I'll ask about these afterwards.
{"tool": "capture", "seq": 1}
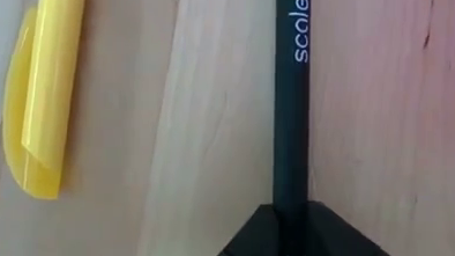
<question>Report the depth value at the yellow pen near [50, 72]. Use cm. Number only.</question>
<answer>10.4</answer>
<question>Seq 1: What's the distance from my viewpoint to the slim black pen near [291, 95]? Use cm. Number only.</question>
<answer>9.6</answer>
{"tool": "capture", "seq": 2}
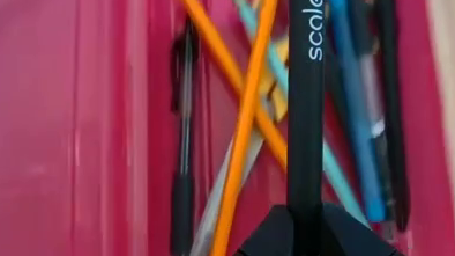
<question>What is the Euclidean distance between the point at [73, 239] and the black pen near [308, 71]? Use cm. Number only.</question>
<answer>16.2</answer>
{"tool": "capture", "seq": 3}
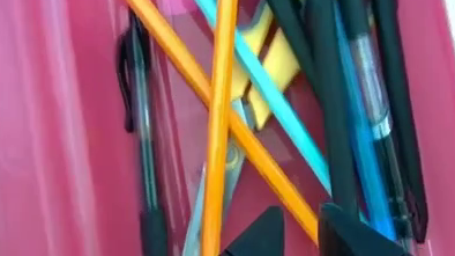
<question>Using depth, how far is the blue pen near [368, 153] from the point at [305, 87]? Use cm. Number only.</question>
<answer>4.0</answer>
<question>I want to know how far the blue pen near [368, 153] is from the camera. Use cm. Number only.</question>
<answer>14.6</answer>
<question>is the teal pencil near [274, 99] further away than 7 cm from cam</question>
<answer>yes</answer>
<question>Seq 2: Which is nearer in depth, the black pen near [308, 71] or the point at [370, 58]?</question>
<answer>black pen near [308, 71]</answer>
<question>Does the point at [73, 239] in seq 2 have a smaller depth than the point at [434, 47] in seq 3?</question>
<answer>no</answer>
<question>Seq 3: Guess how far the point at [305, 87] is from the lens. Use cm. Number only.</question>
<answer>16.3</answer>
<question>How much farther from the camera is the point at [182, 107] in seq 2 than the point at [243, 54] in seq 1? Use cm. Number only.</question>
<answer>9.8</answer>
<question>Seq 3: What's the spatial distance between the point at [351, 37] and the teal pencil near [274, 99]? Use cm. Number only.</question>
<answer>4.1</answer>
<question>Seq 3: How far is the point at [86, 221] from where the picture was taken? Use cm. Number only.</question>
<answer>14.4</answer>
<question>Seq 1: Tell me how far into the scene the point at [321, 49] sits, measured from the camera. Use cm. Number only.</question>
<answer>10.2</answer>
